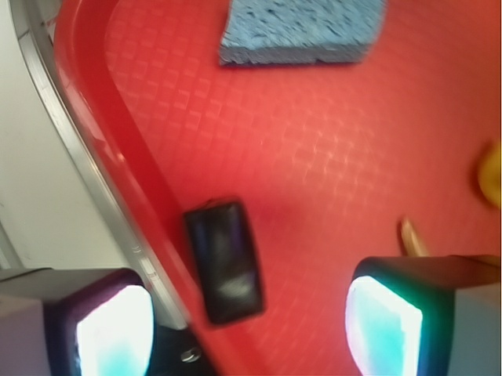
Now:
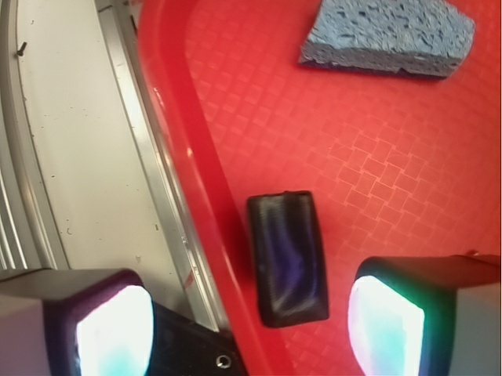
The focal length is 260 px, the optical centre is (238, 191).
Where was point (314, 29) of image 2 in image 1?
[226, 33]
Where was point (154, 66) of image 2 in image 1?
[76, 86]
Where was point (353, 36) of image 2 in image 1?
[265, 35]
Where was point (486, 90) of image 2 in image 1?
[405, 66]
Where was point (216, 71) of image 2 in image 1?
[142, 81]
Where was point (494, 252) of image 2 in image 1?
[426, 217]
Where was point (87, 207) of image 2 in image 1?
[41, 231]
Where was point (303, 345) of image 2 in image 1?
[265, 325]
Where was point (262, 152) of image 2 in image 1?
[198, 155]
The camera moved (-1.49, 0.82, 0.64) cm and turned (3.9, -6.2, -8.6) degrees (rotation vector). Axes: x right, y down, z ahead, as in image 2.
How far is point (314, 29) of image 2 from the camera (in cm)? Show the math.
Match in image 1: (226, 33)
Lens distortion: too large to triangulate
Estimated depth ≈ 10.3 cm
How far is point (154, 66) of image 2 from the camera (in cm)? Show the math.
Match in image 1: (76, 86)
Lens distortion: too large to triangulate
Estimated depth ≈ 11.6 cm
